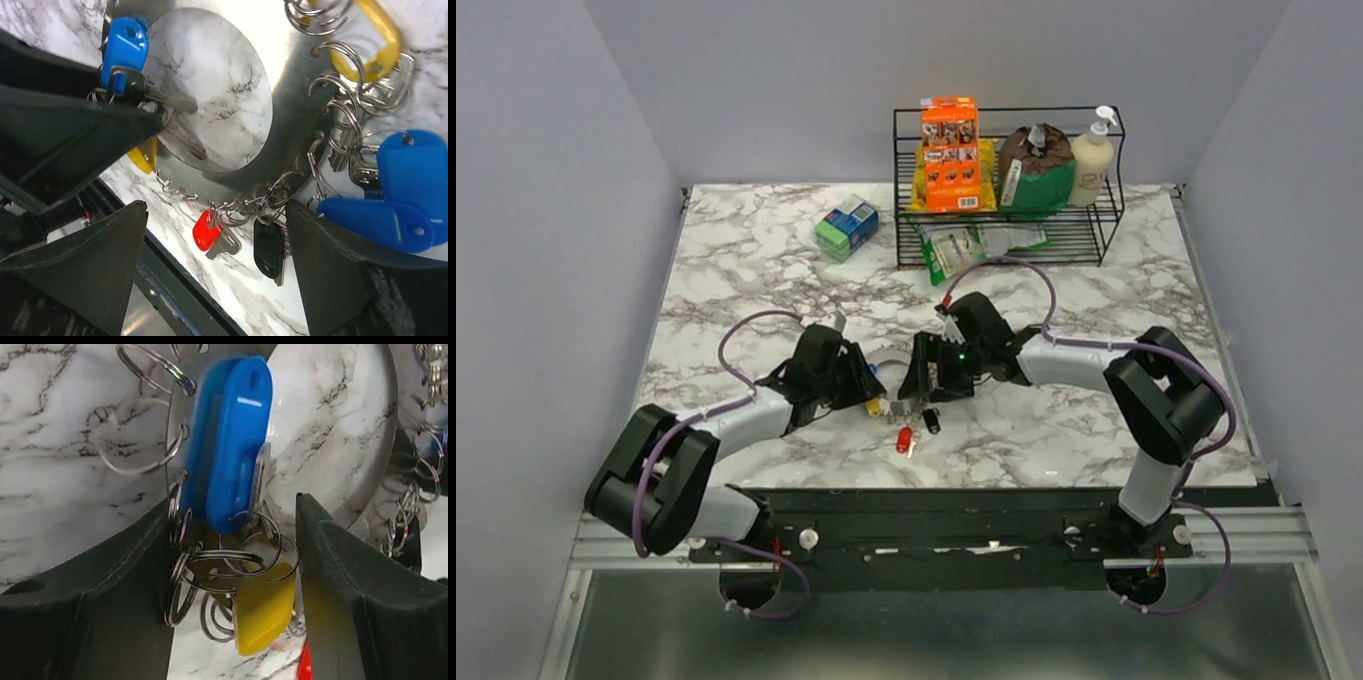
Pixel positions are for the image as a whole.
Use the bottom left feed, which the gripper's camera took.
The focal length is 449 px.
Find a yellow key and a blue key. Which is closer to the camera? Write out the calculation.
Yellow key: pixel (262, 620), depth ≈ 14.7 cm
Blue key: pixel (228, 437), depth ≈ 12.5 cm
Depths: 12.5 < 14.7
Closer to the camera: blue key
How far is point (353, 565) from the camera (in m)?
0.087
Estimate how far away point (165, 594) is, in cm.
11.0
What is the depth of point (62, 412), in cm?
12.5
